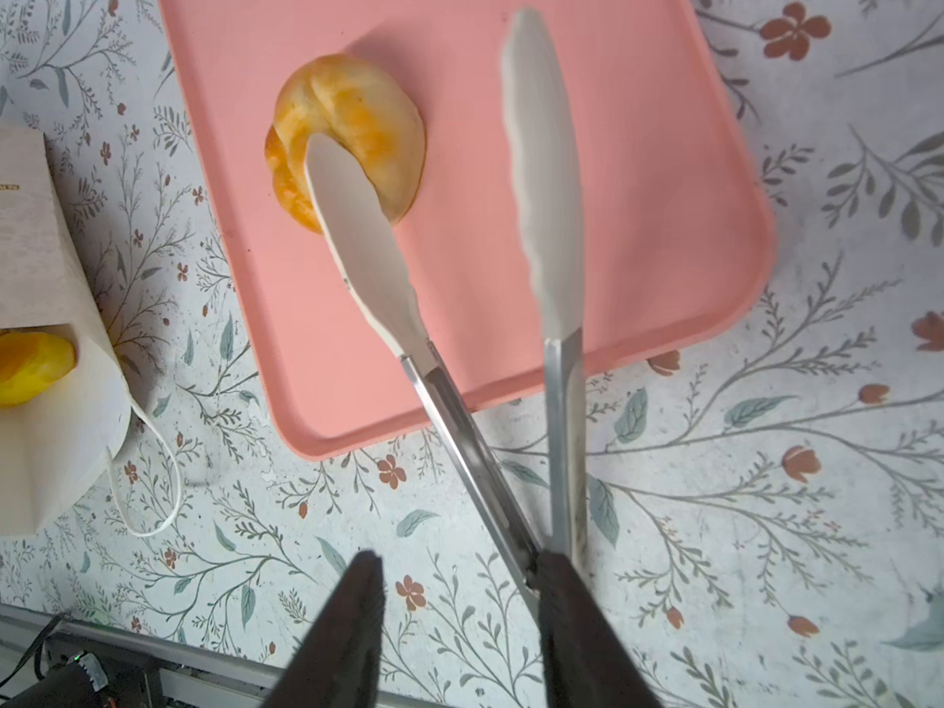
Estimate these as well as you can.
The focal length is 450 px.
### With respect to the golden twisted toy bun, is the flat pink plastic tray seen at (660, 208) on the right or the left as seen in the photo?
right

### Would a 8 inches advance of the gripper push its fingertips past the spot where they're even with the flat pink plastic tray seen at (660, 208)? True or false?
true

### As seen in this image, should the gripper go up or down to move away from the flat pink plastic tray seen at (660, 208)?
down

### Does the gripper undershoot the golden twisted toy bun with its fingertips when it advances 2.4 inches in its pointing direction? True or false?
true

